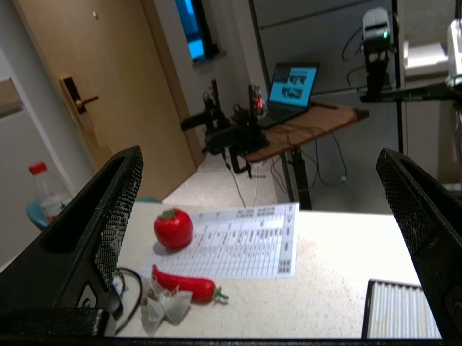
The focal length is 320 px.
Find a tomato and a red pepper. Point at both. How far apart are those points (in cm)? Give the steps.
Tomato: at (172, 229), depth: about 60.8 cm
Red pepper: at (185, 284), depth: about 49.4 cm
Gap across the image: about 7.8 cm
Depth gap = 60.8 - 49.4 = 11.4 cm
Distance = sqrt(gap across the image^2 + depth gap^2) = sqrt(7.8^2 + 11.4^2) = 13.8 cm
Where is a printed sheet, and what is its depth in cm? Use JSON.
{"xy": [239, 247], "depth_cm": 58.5}
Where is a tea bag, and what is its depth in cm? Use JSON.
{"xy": [165, 306], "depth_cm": 47.1}
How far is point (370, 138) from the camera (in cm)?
174.8
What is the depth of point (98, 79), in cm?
210.6
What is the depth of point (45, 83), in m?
1.961
